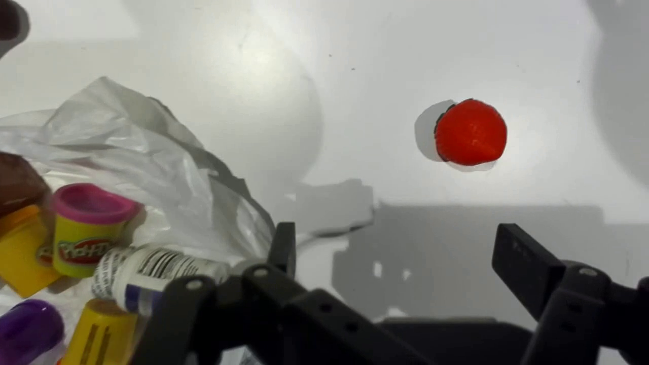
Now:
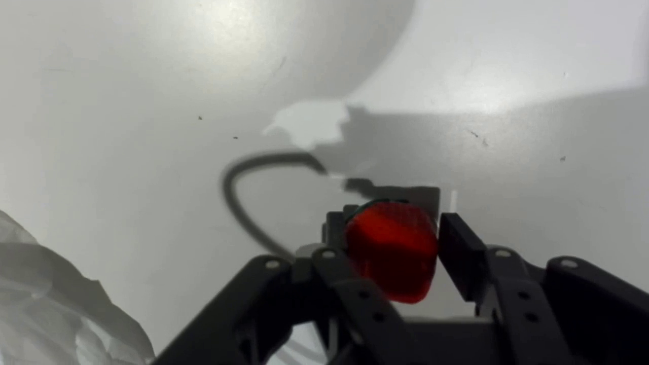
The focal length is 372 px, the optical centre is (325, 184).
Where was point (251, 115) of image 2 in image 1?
[364, 53]
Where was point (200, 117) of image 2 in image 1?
[330, 55]
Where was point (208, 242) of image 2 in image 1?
[327, 147]
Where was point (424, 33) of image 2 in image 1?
out of view
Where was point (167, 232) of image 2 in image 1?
[298, 139]
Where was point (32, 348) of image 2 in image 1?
[215, 205]
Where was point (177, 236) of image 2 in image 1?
[305, 142]
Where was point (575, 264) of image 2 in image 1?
on the gripper
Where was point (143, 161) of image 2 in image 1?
[287, 87]
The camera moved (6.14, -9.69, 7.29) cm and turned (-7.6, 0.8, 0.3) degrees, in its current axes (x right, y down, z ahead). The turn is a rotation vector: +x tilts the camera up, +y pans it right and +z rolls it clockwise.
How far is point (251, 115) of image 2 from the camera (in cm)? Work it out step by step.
Same point in image 1: (364, 53)
Lens distortion: small
Without the rotation = (364, 53) rotated by (7.6, -0.8, -0.3) degrees = (360, -6)
Disparity in y = -6 - 115 = -121 px
Pixels from centre = -6 - 184 = -190 px
Depth = (focal length * move down - pixels from centre * move ahead) / disparity = (372 * (-9.69) - (-190) * 7.29) / (-121) = (-3604.68 - (-1385.1)) / (-121) = -2219.58 / (-121) = 18.3 cm
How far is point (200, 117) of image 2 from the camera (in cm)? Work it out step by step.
Same point in image 1: (330, 55)
Lens distortion: small
Without the rotation = (330, 55) rotated by (7.6, -0.8, -0.3) degrees = (324, -3)
Disparity in x = 324 - 200 = 124 px
Pixels from centre = 324 - 325 = -1 px
Depth = (focal length * move right - pixels from centre * move ahead) / disparity = (372 * 6.14 - (-1) * 7.29) / 124 = (2284.08 - (-7.29)) / 124 = 2291.37 / 124 = 18.5 cm
